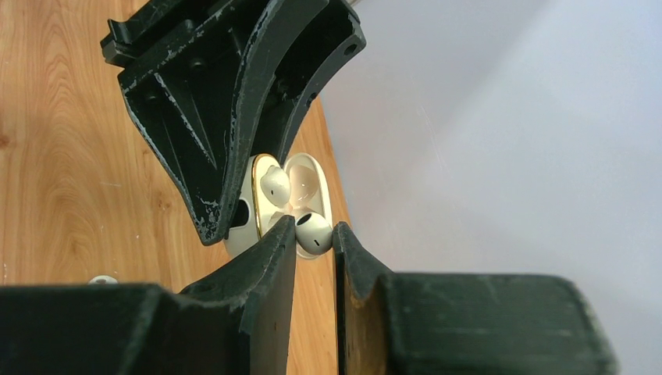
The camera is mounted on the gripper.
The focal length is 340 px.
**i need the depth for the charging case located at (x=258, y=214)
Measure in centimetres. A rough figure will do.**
15 centimetres.

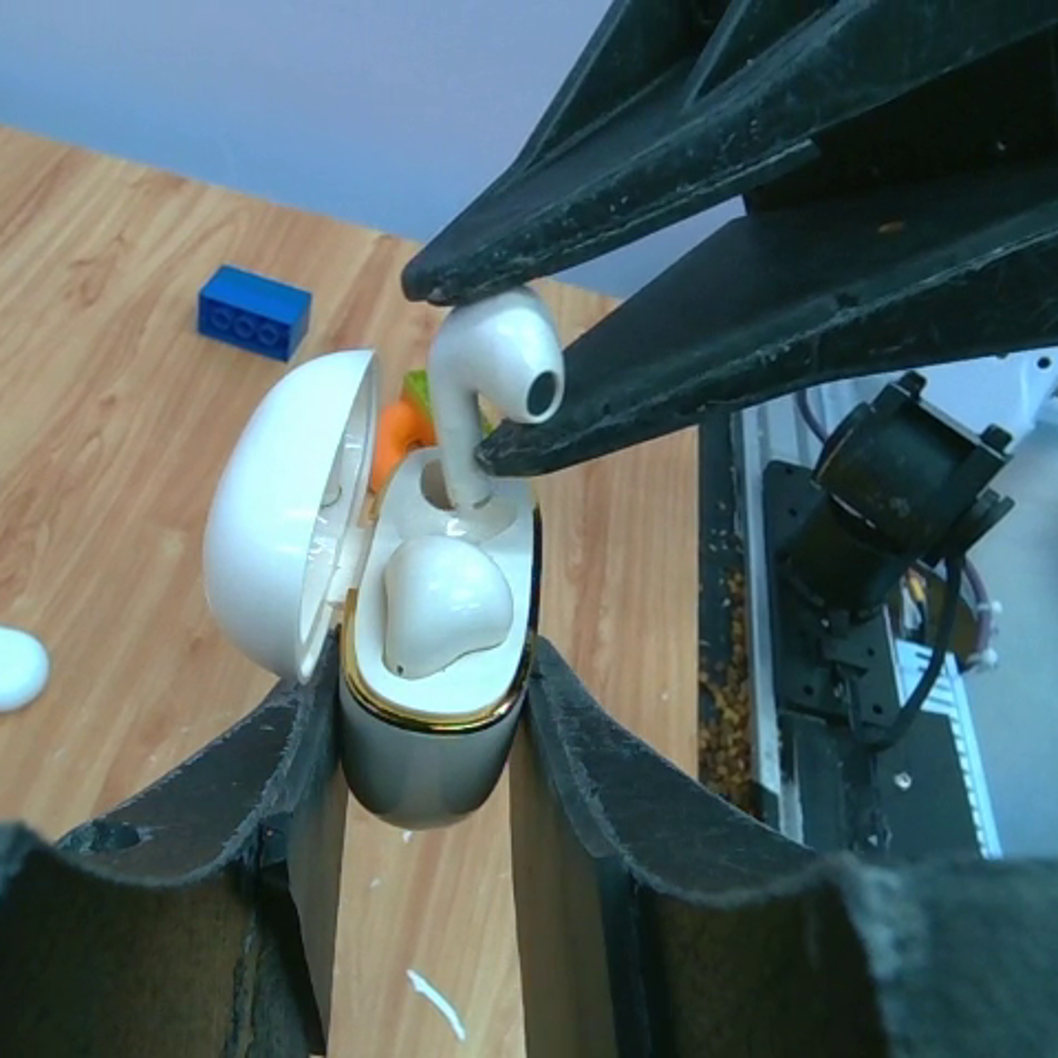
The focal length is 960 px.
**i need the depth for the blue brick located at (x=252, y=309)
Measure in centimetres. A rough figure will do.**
60 centimetres.

